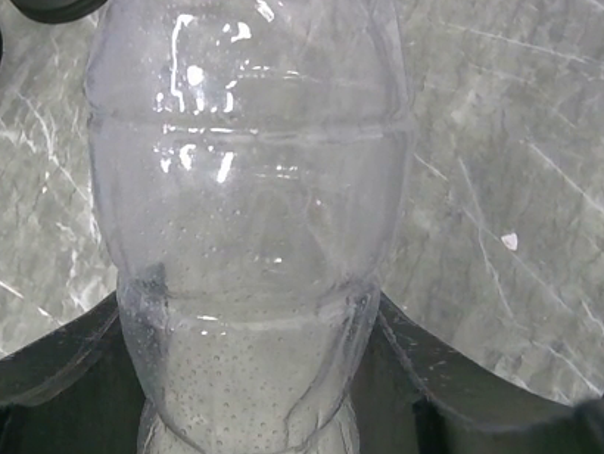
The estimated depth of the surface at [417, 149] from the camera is 0.346 m.
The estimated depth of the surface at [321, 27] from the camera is 0.078 m.
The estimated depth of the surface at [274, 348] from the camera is 0.086 m.
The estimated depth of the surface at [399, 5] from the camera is 0.371 m.
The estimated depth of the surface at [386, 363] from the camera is 0.089 m.
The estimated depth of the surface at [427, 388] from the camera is 0.077 m.
